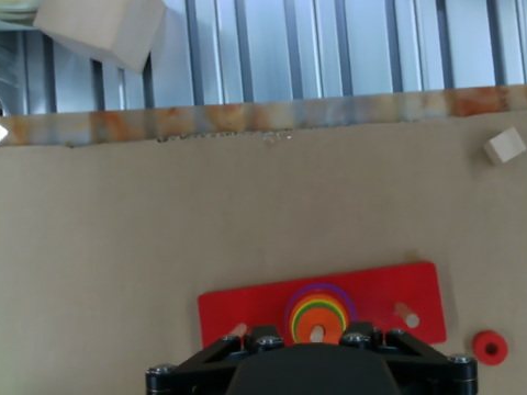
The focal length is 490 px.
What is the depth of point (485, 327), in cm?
37.8
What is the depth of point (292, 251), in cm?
38.6
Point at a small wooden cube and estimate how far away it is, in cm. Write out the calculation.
Pixel: (504, 145)
Edges: (497, 135), (511, 159)
Apparent size = √((511 - 497)² + (159 - 135)²) = 28 px
True size ≈ 2.0 cm
Depth = focal length × true size / apparent size = 490 × 2.0 / 28 = 35.0 cm
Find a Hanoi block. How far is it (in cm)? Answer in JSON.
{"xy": [318, 319], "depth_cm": 32.4}
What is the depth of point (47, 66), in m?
0.41
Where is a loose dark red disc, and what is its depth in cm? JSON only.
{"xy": [490, 346], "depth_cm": 37.5}
